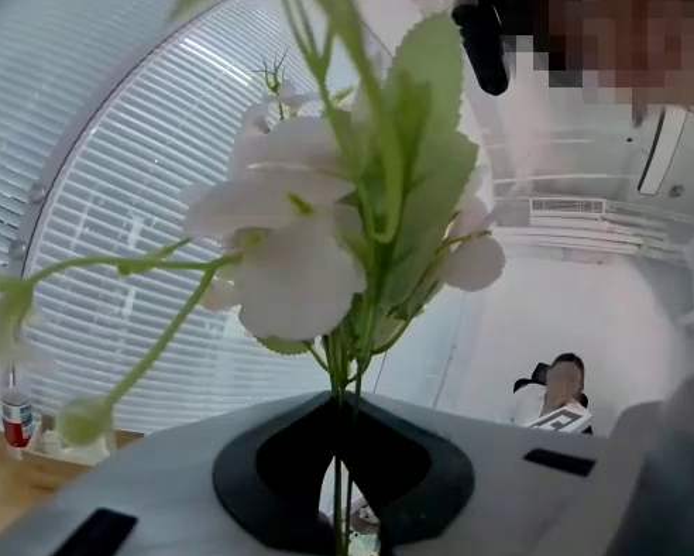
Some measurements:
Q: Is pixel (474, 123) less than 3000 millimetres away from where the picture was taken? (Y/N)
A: Y.
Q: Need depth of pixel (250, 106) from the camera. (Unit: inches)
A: 15.9 inches.
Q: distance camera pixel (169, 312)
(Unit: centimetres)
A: 33.3 centimetres.
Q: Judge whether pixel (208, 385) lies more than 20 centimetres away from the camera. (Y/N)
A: Y.
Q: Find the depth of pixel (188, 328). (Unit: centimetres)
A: 35.8 centimetres.
